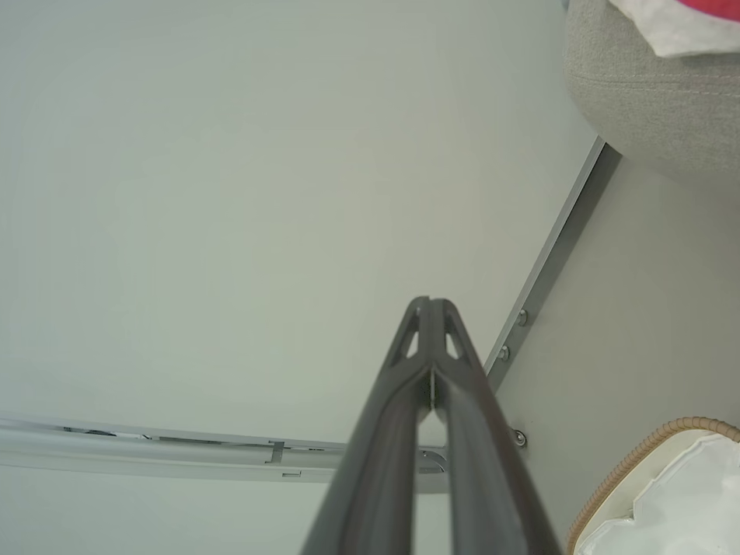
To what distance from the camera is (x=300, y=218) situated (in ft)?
2.093

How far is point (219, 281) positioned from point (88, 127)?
0.916 ft

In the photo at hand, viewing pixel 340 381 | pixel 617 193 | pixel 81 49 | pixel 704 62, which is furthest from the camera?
pixel 340 381

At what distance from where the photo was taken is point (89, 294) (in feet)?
2.201

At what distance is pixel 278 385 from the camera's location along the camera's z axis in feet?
2.641

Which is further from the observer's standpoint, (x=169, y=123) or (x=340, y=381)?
(x=340, y=381)

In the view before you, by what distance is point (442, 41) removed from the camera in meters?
0.523

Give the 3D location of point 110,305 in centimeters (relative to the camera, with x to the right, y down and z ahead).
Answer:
(-43.2, 4.8, 68.5)

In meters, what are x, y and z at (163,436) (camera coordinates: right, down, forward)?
(-0.429, 0.333, 0.843)

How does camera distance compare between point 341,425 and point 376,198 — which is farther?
point 341,425

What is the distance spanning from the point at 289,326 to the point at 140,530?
39.5 centimetres

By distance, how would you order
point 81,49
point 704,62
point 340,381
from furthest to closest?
point 340,381 > point 81,49 > point 704,62

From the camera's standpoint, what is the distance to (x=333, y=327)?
2.447 ft

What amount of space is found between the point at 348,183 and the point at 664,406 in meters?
0.561

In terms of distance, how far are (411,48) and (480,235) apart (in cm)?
31.6

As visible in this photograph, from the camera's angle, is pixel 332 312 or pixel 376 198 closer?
pixel 376 198

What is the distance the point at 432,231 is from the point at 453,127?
0.173 m

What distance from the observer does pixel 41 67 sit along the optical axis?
517 millimetres

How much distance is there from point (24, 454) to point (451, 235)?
818mm

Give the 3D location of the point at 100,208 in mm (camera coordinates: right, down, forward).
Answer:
(-398, -102, 606)

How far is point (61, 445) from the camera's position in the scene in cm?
71.6

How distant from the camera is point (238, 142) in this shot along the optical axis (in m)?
0.579

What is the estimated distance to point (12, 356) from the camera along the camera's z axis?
2.356 feet
